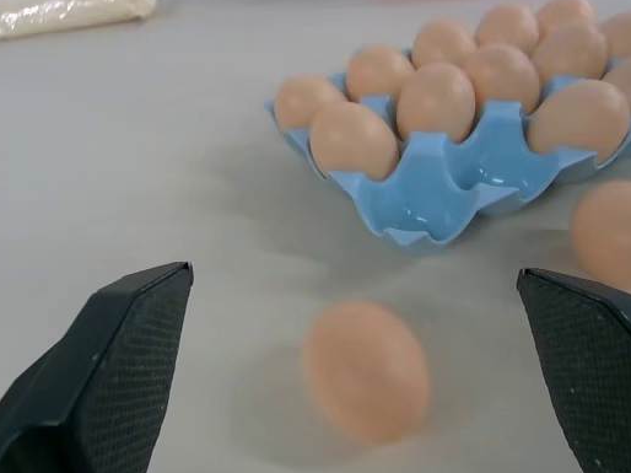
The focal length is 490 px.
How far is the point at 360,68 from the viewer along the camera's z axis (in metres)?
0.26

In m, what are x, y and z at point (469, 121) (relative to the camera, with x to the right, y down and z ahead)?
(0.072, -0.054, 0.227)

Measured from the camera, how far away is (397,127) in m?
0.24

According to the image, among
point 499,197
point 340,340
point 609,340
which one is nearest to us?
point 609,340

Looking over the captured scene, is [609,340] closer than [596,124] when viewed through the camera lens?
Yes

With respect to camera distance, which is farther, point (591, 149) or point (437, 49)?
point (437, 49)

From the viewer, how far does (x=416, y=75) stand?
23.4cm

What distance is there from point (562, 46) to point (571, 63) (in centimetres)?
1.2

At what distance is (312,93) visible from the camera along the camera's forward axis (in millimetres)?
240

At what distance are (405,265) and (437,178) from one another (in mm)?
40

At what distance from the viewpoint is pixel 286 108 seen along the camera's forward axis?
0.24 m

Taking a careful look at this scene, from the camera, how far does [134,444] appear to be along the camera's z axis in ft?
0.23

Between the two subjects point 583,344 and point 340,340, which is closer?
point 583,344

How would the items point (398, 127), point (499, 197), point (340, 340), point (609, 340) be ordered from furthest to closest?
1. point (398, 127)
2. point (499, 197)
3. point (340, 340)
4. point (609, 340)

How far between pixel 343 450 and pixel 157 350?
80mm

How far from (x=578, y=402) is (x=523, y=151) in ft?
0.53

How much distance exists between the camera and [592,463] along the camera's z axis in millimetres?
74

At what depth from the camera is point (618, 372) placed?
68 millimetres

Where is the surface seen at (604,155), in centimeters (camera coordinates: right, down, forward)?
(12.3, -3.5, 20.5)

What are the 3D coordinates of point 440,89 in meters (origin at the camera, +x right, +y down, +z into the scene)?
(0.058, -0.068, 0.225)

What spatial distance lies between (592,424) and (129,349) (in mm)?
72

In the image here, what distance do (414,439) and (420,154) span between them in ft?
0.39

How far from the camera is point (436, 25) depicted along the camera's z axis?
28.5cm
